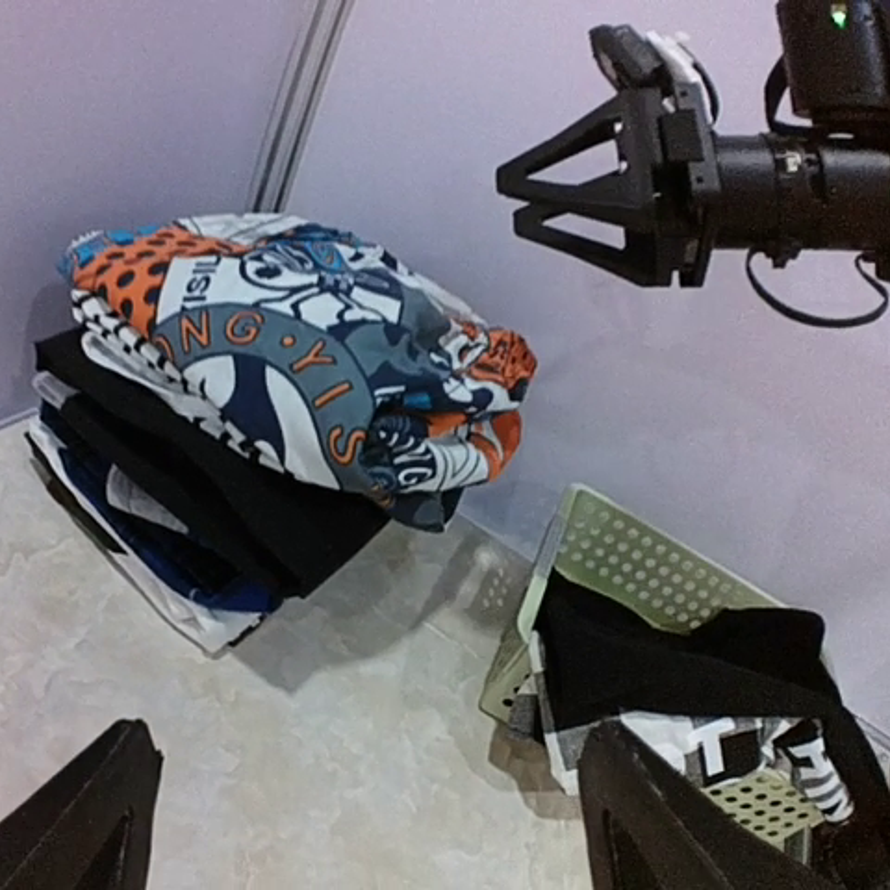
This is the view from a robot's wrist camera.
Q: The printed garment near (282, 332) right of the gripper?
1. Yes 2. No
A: 2
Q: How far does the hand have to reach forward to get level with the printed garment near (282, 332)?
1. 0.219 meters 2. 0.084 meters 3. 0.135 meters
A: 1
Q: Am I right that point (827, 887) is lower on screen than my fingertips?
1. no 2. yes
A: 2
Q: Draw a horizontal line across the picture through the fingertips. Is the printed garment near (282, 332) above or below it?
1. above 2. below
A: 1
